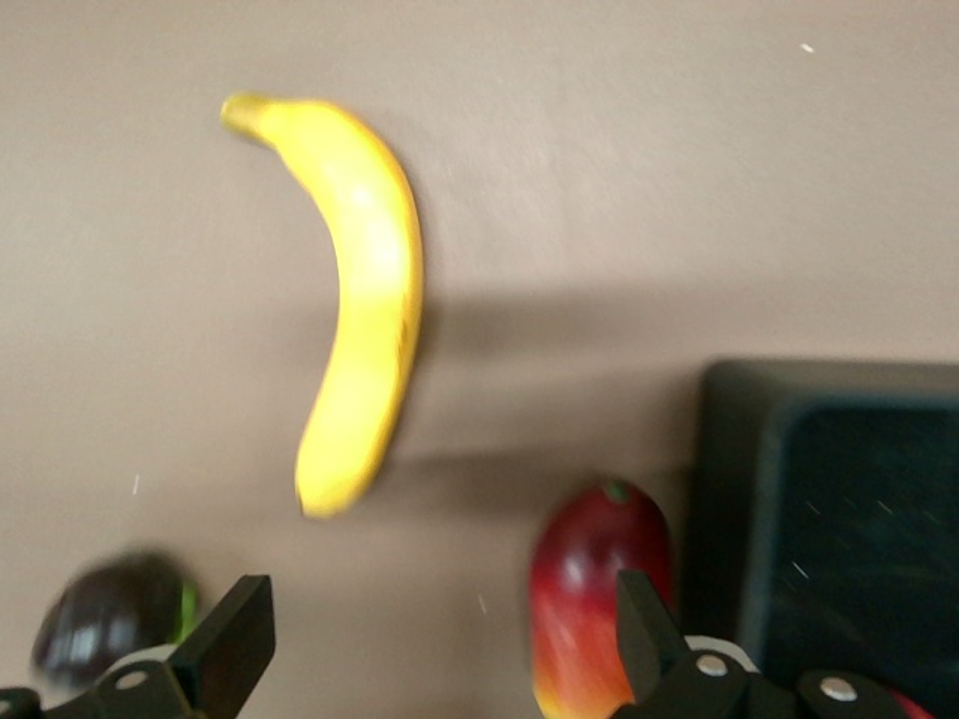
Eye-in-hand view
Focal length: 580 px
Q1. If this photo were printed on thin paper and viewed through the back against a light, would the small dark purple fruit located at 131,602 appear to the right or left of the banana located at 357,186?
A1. Right

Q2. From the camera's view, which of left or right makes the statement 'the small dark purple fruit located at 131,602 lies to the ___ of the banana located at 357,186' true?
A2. Left

